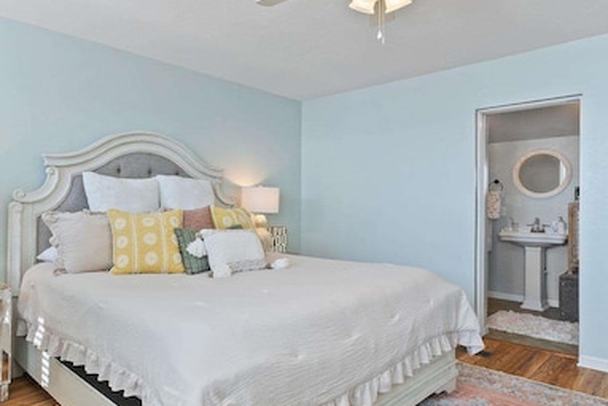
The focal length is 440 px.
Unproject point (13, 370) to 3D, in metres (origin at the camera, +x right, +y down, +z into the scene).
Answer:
(-1.90, 1.09, 2.65)

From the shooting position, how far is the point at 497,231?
19.1 feet

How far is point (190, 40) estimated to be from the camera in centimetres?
318

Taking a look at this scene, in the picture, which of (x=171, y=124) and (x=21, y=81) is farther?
(x=171, y=124)

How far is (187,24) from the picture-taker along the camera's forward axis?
288cm

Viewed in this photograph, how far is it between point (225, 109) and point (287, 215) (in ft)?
4.70

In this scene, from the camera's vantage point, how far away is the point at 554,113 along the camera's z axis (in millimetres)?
5041

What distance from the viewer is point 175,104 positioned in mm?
3758

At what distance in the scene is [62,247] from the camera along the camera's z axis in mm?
2504

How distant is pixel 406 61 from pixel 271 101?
155 cm

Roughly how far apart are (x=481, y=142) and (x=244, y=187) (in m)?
2.19

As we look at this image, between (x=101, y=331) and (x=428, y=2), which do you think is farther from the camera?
(x=428, y=2)

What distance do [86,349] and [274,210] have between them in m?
2.48

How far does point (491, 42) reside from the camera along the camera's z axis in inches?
136

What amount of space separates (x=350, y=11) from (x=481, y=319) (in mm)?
2870

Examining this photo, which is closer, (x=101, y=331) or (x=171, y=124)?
(x=101, y=331)

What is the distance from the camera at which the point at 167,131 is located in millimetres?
3694

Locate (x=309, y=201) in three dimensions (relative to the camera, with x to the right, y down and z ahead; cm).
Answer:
(4, -2, 511)

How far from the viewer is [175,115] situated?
12.3 ft

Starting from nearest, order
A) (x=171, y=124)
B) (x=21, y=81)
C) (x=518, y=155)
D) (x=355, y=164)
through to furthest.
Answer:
1. (x=21, y=81)
2. (x=171, y=124)
3. (x=355, y=164)
4. (x=518, y=155)

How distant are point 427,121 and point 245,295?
2.90 m

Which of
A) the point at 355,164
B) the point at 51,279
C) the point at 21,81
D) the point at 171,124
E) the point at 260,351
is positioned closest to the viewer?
the point at 260,351

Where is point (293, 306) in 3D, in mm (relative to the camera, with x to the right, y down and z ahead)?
(-54, 440, 1866)
